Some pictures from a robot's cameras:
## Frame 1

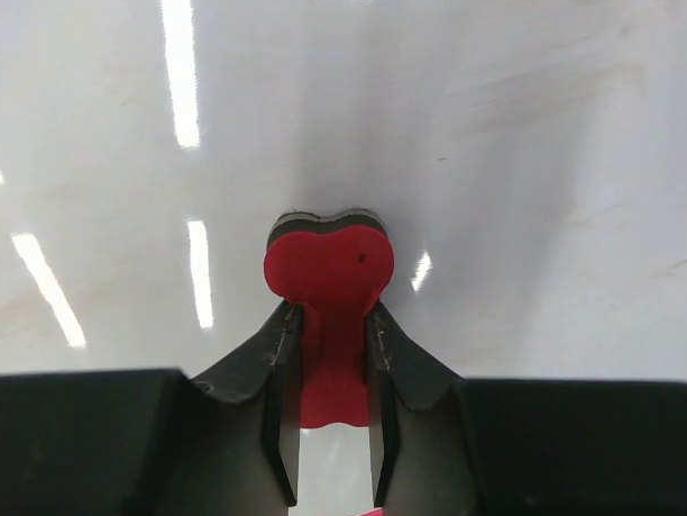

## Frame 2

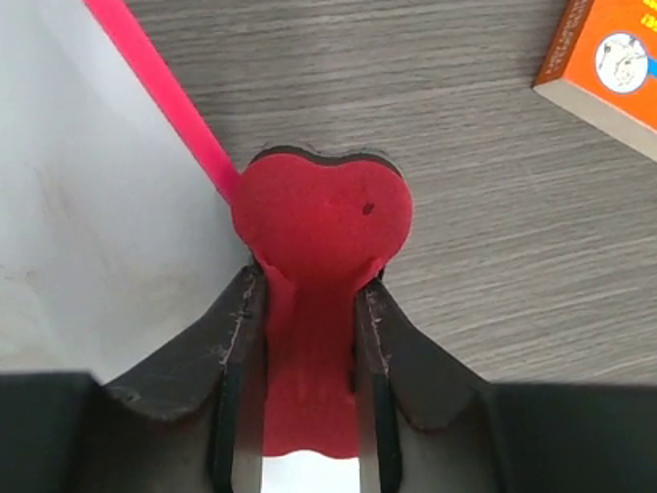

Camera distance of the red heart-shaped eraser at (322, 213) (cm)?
~13.0 centimetres
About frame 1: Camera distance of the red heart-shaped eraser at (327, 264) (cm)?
~12.7 centimetres
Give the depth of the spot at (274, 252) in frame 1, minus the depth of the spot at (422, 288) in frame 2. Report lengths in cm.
-12.6 centimetres
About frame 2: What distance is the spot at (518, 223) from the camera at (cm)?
~26.1 centimetres
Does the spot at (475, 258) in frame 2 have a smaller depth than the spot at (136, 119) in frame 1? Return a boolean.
false
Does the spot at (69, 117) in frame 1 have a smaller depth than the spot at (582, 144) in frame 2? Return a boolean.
true
